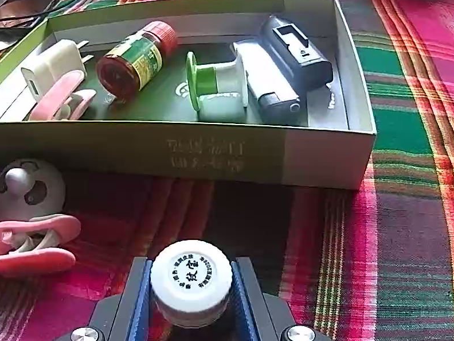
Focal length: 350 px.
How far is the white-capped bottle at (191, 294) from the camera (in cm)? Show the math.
Real size ~ 2.9 cm
Opposite edges: (191, 240), (191, 328)
Size in the image = 328 - 240 = 88 px
Depth = focal length * real size / size in the image = 350 * 2.9 / 88 = 11.5 cm
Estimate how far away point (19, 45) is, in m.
0.243
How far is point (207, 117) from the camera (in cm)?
19.5
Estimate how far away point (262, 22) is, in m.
0.235
